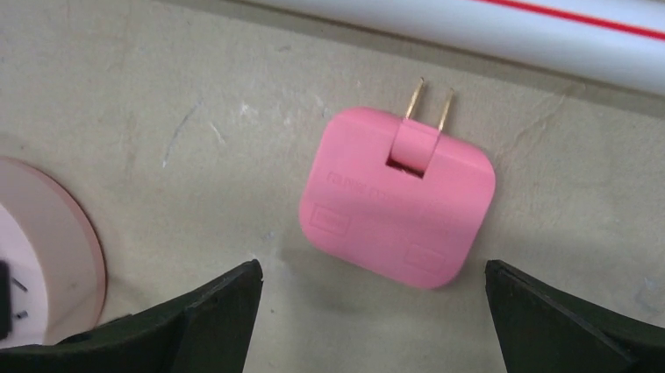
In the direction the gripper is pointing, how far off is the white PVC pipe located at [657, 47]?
Approx. 28mm.
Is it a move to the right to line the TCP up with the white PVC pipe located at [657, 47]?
Yes
